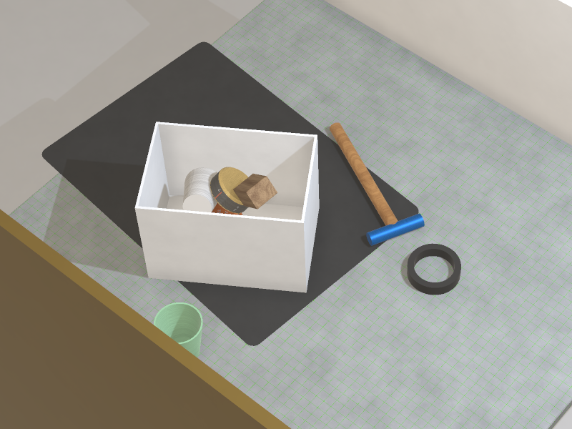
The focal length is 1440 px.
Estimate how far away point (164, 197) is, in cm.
278.0
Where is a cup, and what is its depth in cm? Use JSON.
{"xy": [199, 190], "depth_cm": 262.4}
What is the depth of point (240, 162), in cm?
271.3
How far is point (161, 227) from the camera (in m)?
2.576
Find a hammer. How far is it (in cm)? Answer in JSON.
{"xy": [375, 194], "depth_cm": 278.4}
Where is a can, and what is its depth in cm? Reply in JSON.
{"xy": [226, 188], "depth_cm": 261.2}
